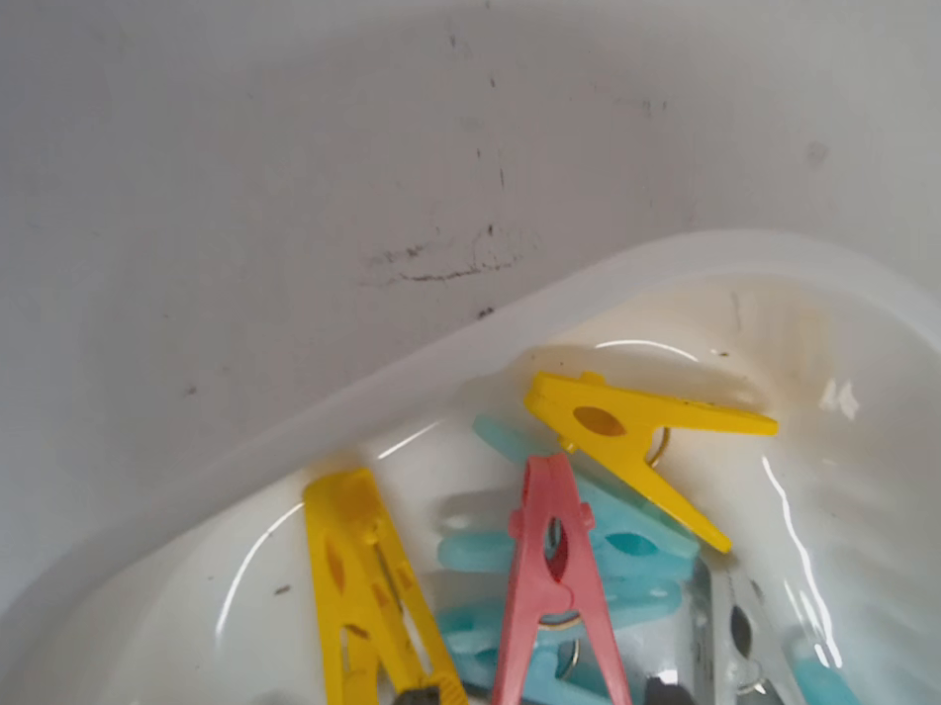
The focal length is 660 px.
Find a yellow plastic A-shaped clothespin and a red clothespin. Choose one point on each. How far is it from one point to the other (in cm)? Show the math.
Yellow plastic A-shaped clothespin: pixel (369, 593), depth: about 14.0 cm
Red clothespin: pixel (554, 589), depth: about 14.1 cm
Gap across the image: about 3.9 cm
Depth gap = 14.1 - 14.0 = 0.1 cm
Straight-line distance = sqrt(gap across the image^2 + depth gap^2) = sqrt(3.9^2 + 0.1^2) = 3.9 cm
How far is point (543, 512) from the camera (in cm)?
14.2
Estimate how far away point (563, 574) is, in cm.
14.1
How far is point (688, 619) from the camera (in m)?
0.152
